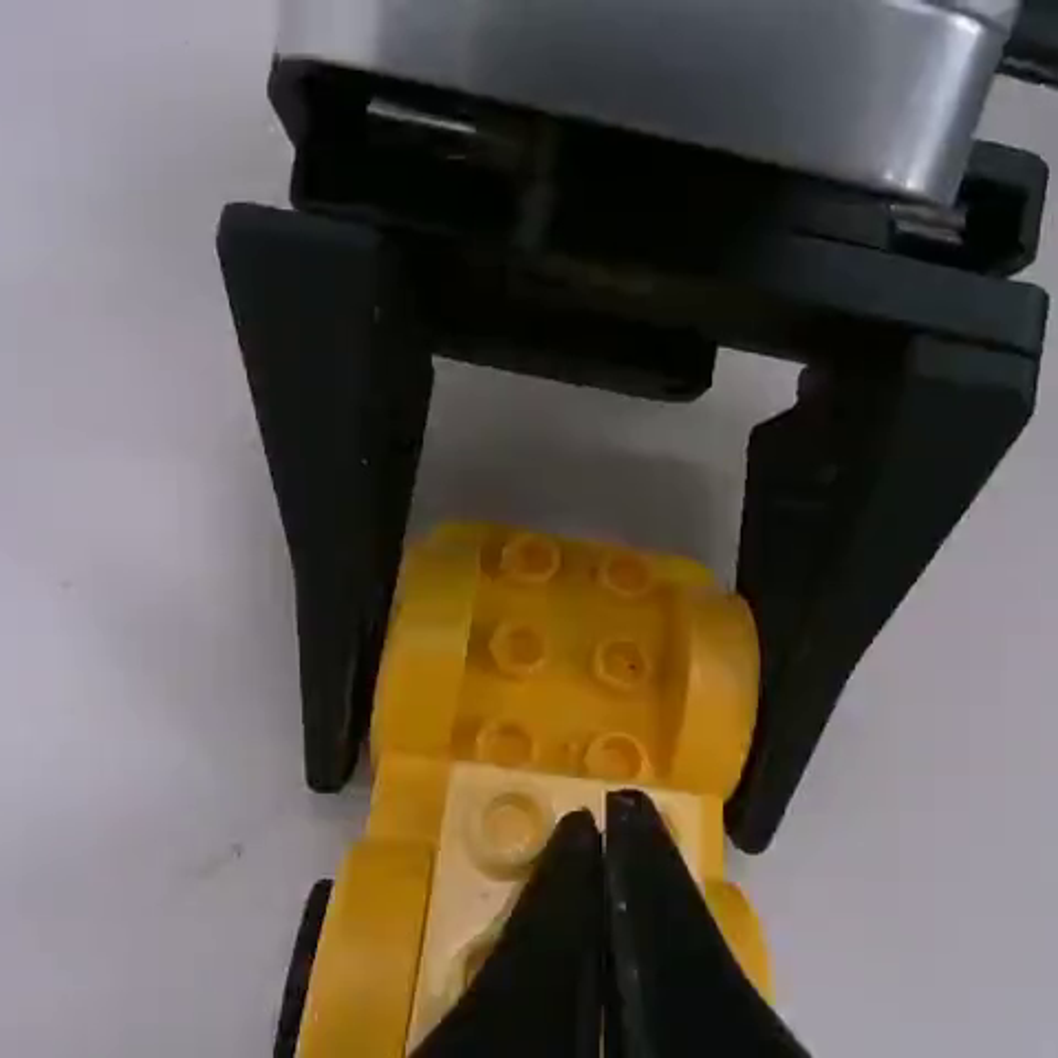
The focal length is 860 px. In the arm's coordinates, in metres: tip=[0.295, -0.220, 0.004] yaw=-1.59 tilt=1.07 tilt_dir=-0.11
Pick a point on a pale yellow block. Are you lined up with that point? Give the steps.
Pale yellow block: pixel (505, 823)
Going straight down, the gripper lands at: (556, 929)
Error right in the picture ≈ -0.010 m
Error up in the picture ≈ 0.005 m
Picture right, in the arm's axes = (cos(yaw), sin(yaw)) = (cos(-1.59), sin(-1.59)) = (-0.019, -1.000)
Picture up, in the arm's axes = (-sin(yaw), cos(yaw)) = (1.000, -0.019)
Move = error right × picture right + error up × picture up = -0.010 × (-0.019, -1.000) + 0.005 × (1.000, -0.019) = (0.005, 0.010) m
Goal = tip + move = (0.295, -0.220) + (0.005, 0.010) = (0.300, -0.210) m
Length of the move = √(0.005² + 0.010²) = 0.011 m
Lined up (within 0.02 m)? 0.011 < 0.02, so yes
